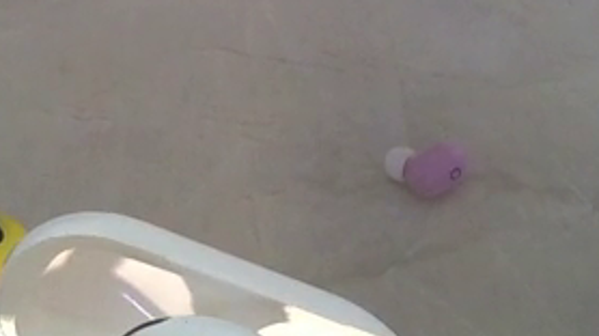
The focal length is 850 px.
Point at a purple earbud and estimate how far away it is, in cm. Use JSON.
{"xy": [430, 168], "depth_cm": 29.2}
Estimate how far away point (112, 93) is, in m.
0.351
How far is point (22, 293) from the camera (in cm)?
10.2
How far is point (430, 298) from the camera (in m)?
0.282
